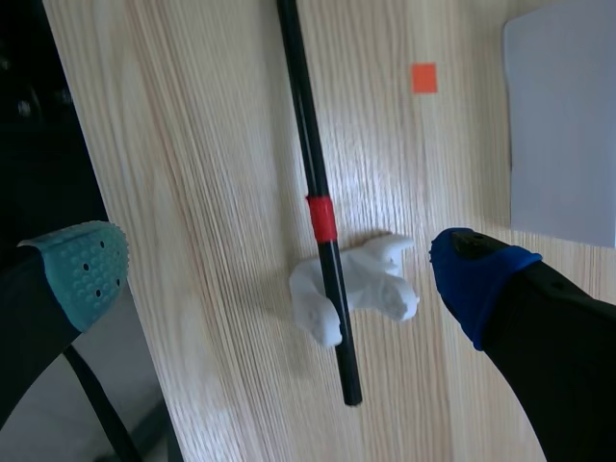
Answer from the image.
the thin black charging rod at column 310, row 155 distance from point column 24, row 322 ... 153 millimetres
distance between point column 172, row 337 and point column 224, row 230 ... 69 millimetres
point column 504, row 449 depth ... 351 millimetres
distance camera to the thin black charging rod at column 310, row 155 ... 205 millimetres
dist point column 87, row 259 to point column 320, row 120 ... 166 millimetres
